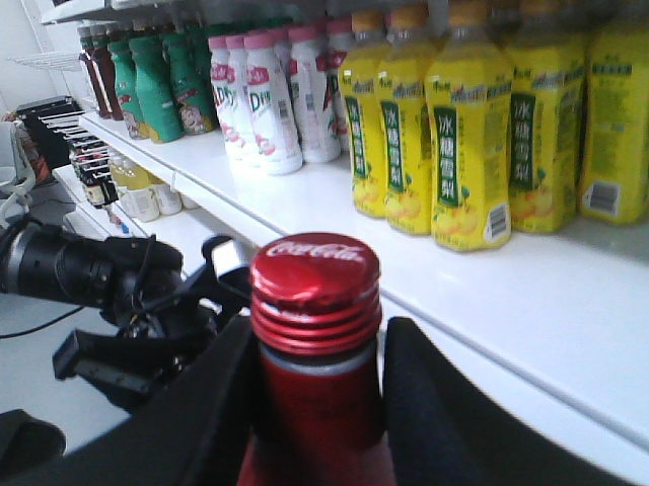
depth of the cap at pixel (313, 278)
Give it in mm. Tell me briefly. Around 95 millimeters.
Find the distance between the point at (92, 260) and the camera. Give it in mm. Tell me briefly. I'd estimate 380 millimeters.
What's the range from the camera to the point at (190, 333)? Give it in mm. Tell me briefly. The camera is 300 millimeters from the point at (190, 333).
Is the point at (145, 151) farther from the camera than the point at (269, 335), or is it the other way around? Tell me briefly. It's the point at (145, 151).
Camera-to-point at (537, 389) range? Give it in mm. Tell me briefly. About 301 millimeters.
What's the depth of the point at (519, 456) in this frame? Give it in mm. Tell me briefly. About 63 millimeters.
Compute the depth of the point at (188, 464) in camera coordinates. Give it in mm. Tell me briefly. Maybe 61 millimeters.
how far away is the point at (519, 456) from the cap at pixel (313, 278)
Give it in mm. Tell me briefly. It's about 46 millimeters.
